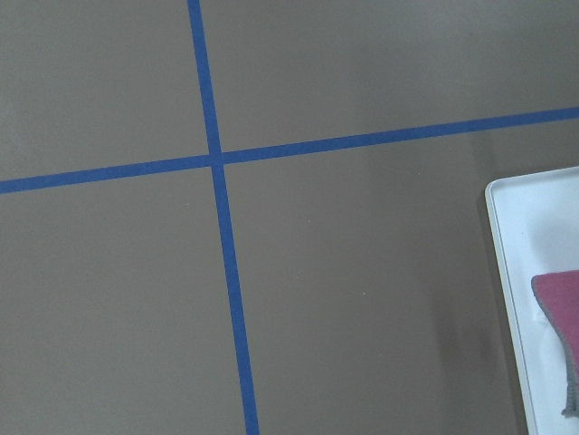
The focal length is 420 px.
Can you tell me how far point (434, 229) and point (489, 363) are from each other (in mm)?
119

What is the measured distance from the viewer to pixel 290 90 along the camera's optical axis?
354mm

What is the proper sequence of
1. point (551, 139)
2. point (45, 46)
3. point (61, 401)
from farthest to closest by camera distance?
point (551, 139)
point (45, 46)
point (61, 401)

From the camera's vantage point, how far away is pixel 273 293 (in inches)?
13.34

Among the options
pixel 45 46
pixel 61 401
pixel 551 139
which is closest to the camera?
pixel 61 401

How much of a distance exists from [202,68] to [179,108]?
3.9cm

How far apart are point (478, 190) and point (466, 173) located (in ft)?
0.06

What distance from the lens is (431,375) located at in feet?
1.12

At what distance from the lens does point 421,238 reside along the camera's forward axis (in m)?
0.35

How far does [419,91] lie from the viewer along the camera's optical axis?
36.3 centimetres

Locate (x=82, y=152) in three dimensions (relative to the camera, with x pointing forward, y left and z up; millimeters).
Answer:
(337, 166, 54)

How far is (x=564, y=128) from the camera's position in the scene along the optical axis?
14.54 inches

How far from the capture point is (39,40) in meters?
0.34

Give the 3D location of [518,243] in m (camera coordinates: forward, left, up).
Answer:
(0.355, -0.193, -0.020)

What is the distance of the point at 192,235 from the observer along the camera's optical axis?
0.34m

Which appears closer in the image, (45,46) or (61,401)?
(61,401)

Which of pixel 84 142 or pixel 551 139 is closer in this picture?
pixel 84 142

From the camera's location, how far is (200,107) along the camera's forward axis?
0.35 meters

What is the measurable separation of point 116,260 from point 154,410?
0.393 feet

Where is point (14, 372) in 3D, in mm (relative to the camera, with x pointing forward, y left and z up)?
(319, 210, -116)

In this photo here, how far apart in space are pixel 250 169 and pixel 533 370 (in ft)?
0.94

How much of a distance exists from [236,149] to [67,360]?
8.28 inches
